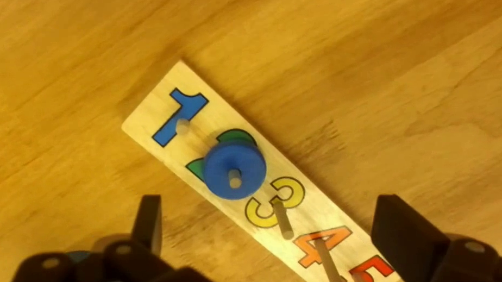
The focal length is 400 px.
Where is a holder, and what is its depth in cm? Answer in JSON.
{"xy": [312, 213], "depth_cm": 25.9}
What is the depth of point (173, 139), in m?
0.239
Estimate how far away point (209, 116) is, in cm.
23.2
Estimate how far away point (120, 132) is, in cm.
24.2
